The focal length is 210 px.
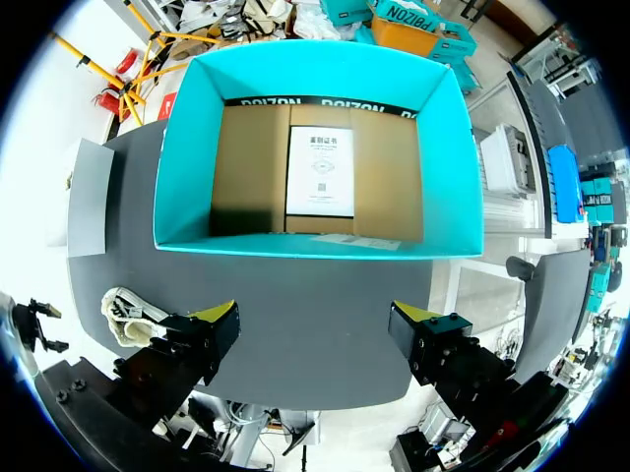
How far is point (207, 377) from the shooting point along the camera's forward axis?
0.210 feet

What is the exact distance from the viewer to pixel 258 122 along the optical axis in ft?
1.12

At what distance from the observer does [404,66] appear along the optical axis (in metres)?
0.22

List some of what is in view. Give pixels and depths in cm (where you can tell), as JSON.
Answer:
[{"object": "shoebox", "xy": [306, 247]}, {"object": "white card", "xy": [320, 172], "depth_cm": 34.6}]

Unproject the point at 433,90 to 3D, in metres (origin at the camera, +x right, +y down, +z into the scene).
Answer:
(0.204, -0.244, 0.251)

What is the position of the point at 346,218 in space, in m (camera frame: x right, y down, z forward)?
(0.053, -0.024, 0.347)

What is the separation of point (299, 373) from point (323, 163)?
1.344 ft

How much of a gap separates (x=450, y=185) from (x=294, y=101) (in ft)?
1.00

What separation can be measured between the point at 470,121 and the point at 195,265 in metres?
0.52

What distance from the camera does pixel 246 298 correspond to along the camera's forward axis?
0.35 m

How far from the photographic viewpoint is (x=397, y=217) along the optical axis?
1.134 ft

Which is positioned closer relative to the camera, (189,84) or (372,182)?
(189,84)

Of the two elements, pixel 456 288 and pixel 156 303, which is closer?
pixel 156 303

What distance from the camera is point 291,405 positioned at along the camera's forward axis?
35.6 centimetres

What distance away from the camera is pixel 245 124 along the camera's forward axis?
34.0 cm

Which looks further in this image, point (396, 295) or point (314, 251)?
point (396, 295)

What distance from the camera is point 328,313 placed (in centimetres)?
35.3

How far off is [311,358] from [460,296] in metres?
0.45
